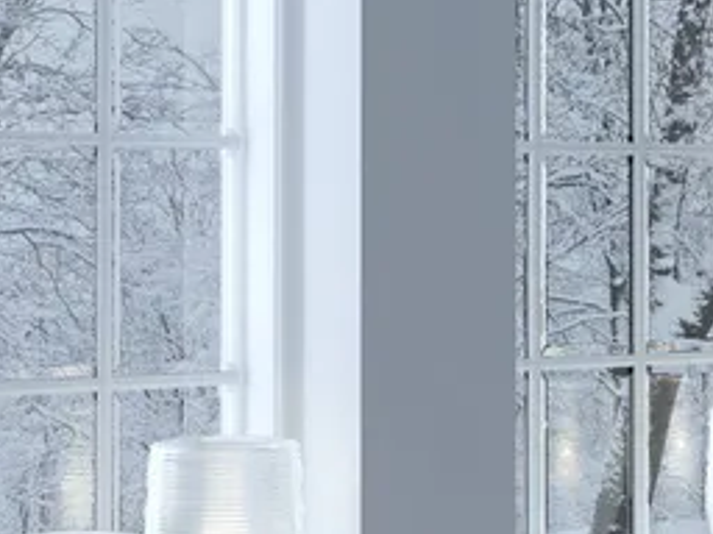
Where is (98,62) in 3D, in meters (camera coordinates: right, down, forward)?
(-0.32, -0.25, 2.29)

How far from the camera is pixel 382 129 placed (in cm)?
221

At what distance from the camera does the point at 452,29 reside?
7.37 feet

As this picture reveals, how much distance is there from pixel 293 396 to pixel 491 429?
0.83 ft

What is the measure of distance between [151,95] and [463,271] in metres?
0.46

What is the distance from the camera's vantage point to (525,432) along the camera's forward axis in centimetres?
255

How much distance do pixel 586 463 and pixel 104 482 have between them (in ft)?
2.30

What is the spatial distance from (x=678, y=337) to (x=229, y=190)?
2.42 feet

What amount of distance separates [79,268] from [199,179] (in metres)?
0.19

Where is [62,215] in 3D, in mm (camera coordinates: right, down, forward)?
(-360, -64, 2281)

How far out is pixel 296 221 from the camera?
2.33m

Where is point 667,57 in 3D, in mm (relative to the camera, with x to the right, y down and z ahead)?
(458, -311, 2659)

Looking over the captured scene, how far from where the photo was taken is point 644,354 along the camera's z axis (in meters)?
2.63

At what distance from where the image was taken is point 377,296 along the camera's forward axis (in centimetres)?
220

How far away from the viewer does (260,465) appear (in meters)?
2.14

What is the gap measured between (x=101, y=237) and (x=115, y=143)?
12 centimetres

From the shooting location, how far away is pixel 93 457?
7.54ft

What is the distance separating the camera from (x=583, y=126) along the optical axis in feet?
8.53
